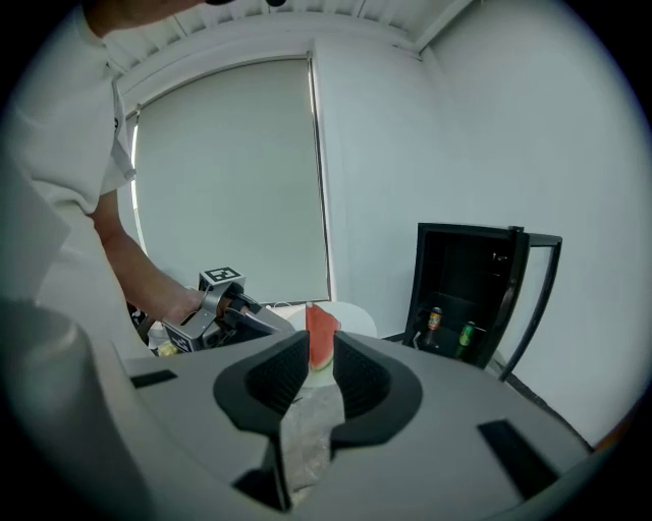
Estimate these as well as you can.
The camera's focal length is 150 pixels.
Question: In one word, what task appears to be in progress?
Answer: Grasping

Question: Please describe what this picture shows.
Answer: A black-jawed gripper is positioned near a red, wedge-shaped item resembling a watermelon slice, while a person in white holds another device and a small black cabinet containing bottles stands open against a white wall.

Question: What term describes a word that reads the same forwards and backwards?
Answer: A palindrome

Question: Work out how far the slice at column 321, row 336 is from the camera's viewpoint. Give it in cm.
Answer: About 17.1 cm

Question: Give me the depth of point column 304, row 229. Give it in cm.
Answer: About 105.7 cm

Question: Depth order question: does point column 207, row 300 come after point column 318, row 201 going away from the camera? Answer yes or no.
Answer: No

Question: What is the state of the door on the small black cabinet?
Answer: The door of the small black cabinet is open.

